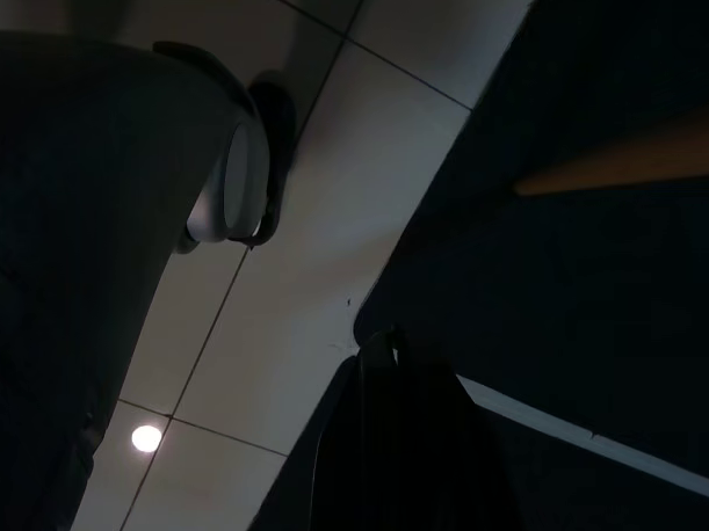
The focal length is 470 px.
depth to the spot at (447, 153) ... 591 mm
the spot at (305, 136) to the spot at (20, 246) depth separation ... 487 mm
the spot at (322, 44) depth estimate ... 532 mm
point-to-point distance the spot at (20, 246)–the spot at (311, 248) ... 536 mm
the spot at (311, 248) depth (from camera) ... 621 mm
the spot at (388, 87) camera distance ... 557 mm
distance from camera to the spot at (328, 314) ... 656 mm
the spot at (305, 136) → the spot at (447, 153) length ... 179 mm
